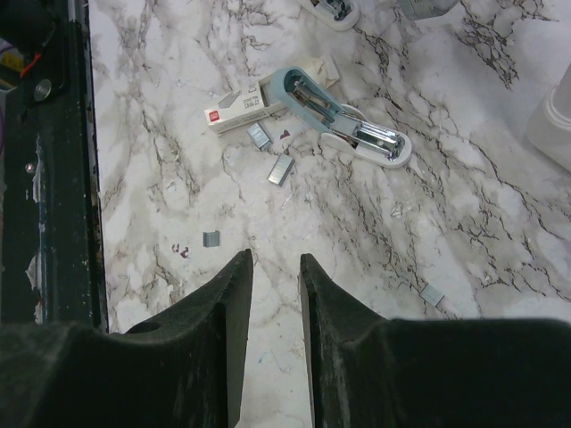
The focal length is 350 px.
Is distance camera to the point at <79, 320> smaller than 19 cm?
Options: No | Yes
No
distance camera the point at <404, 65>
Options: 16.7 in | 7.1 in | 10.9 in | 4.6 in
10.9 in
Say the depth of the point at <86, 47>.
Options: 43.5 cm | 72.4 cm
43.5 cm
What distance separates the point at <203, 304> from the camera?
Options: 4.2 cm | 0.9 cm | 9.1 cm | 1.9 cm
9.1 cm
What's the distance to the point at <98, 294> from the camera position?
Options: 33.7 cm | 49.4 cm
33.7 cm
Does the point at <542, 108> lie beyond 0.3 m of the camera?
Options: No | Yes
No
